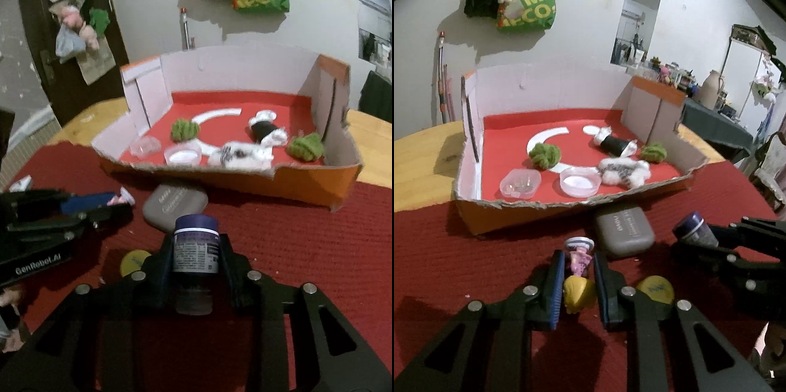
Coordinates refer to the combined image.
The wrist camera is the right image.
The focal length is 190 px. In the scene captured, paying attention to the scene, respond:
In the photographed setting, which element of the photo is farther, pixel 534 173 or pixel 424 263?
pixel 534 173

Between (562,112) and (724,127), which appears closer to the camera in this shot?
(562,112)

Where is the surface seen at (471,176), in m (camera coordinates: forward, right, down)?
(0.151, -0.113, -0.021)

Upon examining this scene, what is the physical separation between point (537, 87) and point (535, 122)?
0.198 ft

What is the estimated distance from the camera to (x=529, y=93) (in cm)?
24.6

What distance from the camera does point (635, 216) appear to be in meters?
0.15

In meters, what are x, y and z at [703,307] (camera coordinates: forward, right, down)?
(0.118, 0.102, 0.095)

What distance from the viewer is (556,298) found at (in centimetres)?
7.2

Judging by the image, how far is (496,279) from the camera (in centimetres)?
11.1

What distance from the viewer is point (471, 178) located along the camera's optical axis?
14.9 cm

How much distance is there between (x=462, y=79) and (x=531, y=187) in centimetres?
12.6

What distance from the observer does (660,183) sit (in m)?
0.15

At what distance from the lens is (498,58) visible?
2.576 feet

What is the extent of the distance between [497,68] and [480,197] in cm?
19.2

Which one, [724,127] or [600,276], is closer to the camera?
[600,276]

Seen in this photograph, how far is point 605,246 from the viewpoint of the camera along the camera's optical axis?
0.436 feet

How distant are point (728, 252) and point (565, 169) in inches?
6.53

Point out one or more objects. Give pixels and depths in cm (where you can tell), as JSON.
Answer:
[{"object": "yellow cap", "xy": [656, 290], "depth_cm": 11.4}, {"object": "small doll", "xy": [579, 279], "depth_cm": 9.3}, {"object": "cardboard box", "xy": [518, 215], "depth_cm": 11.8}, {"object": "wooden table", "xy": [406, 169]}, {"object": "grey case", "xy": [624, 231], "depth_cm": 14.1}]
